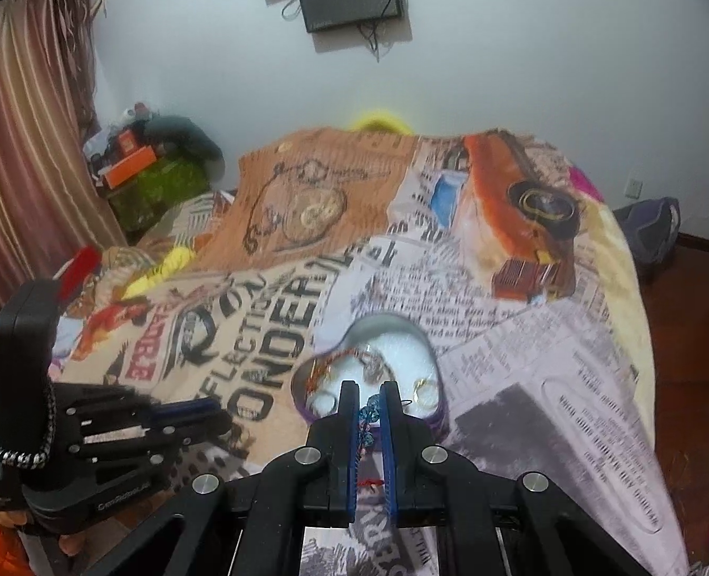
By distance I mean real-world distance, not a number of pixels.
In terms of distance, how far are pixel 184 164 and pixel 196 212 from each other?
26.39 inches

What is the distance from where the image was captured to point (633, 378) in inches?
9.04

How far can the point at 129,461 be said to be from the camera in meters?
0.115

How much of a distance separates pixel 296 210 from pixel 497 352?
466 mm

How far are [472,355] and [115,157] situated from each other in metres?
1.714

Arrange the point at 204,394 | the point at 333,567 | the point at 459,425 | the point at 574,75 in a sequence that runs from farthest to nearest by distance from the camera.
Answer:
the point at 574,75, the point at 204,394, the point at 459,425, the point at 333,567

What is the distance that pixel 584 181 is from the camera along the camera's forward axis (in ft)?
1.696

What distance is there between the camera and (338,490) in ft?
0.217

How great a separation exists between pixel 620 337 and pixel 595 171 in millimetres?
1189

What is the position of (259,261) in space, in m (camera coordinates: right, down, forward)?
(-0.163, -0.048, 0.547)

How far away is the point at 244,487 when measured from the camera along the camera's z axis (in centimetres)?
6.4

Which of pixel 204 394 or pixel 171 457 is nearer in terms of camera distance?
pixel 171 457

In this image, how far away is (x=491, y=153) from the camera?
1.982 ft

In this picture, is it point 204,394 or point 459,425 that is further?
point 204,394

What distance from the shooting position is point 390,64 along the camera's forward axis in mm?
1082

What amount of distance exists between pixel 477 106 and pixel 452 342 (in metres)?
1.230

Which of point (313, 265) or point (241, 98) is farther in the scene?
point (241, 98)

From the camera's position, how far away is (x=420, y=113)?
1198 millimetres

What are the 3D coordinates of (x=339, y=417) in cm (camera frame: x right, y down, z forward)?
(-0.5, 3.9, 9.3)

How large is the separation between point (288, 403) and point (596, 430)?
215 millimetres

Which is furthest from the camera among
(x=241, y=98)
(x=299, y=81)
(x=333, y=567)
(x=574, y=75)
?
(x=241, y=98)

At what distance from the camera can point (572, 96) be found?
912mm

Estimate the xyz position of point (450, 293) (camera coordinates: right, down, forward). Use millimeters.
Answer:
(84, 4, 277)
